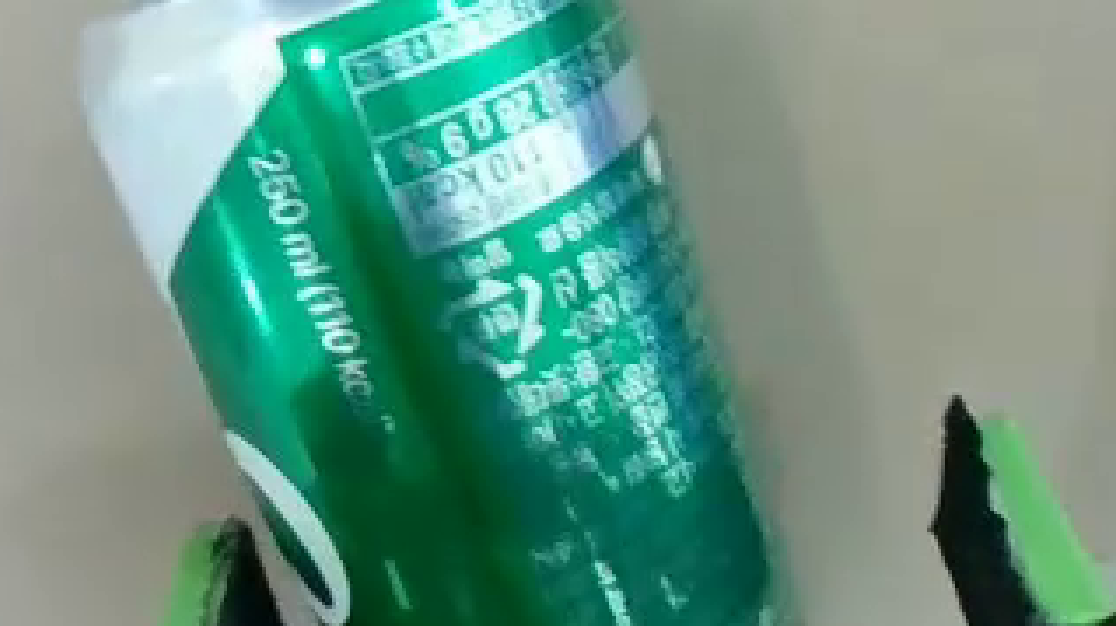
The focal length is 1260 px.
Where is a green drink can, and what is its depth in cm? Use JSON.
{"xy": [376, 131], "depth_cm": 10.3}
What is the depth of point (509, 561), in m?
0.113
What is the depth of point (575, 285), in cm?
11.1
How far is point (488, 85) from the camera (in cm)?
10.5
